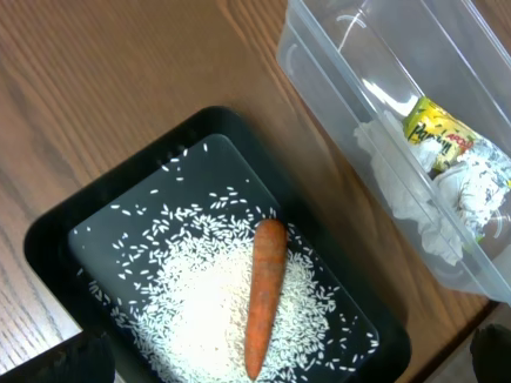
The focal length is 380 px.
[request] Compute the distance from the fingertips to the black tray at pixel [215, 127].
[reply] 26.6cm
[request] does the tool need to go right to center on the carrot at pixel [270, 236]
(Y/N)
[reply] N
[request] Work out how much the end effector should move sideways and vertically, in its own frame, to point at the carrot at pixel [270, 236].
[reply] left by 1.5cm, down by 8.3cm
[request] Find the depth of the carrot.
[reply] 31.2cm
